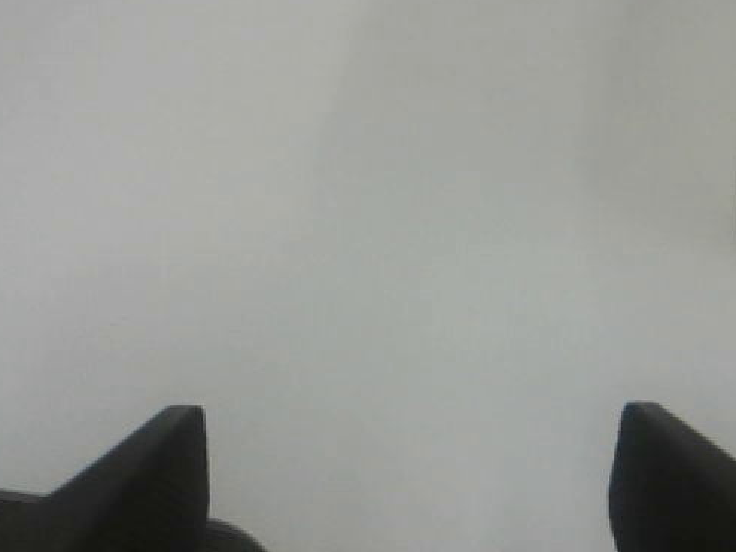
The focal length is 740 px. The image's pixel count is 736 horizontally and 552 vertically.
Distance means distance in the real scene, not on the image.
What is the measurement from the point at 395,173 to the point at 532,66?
0.127m

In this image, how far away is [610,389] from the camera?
36.3cm

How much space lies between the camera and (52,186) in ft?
1.417

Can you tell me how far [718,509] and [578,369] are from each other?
0.957 ft

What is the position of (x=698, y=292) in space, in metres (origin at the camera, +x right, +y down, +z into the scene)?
(0.176, 0.009, 0.390)

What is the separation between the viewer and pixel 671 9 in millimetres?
505

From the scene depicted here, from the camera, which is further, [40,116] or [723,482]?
[40,116]

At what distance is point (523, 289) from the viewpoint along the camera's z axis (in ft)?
1.289

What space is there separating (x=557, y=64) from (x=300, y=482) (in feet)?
1.018

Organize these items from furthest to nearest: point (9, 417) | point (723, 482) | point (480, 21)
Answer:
1. point (480, 21)
2. point (9, 417)
3. point (723, 482)

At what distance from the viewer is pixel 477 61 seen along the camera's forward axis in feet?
1.583

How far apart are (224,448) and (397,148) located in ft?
0.659

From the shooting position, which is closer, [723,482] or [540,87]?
[723,482]

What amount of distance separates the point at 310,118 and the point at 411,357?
0.172 m

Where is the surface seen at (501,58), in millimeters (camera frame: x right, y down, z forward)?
(87, -143, 484)

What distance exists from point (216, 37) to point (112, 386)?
247mm

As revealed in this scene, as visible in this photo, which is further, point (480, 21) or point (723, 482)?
point (480, 21)

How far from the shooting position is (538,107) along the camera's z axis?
46.0 centimetres

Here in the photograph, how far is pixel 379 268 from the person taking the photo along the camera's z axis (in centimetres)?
40.1

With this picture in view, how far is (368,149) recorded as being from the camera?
445mm

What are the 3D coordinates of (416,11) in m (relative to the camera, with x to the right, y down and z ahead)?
(0.033, -0.183, 0.511)

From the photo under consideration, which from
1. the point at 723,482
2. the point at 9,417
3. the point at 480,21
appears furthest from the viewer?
the point at 480,21

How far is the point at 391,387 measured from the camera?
366mm
